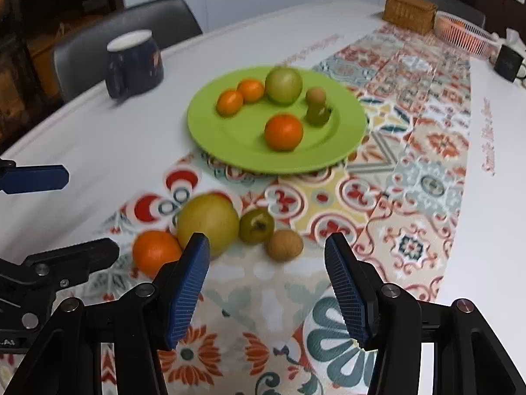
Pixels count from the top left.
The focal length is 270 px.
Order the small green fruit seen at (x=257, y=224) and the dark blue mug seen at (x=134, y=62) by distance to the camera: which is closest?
the small green fruit
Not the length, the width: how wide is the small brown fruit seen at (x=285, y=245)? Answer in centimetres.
2.5 centimetres
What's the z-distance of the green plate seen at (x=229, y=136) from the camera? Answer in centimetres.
29.9 centimetres
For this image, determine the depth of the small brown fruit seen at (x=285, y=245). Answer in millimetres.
198 millimetres
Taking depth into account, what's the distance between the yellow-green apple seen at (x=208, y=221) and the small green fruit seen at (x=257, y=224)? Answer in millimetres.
40 millimetres
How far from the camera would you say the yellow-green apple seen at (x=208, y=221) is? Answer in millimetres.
188 millimetres
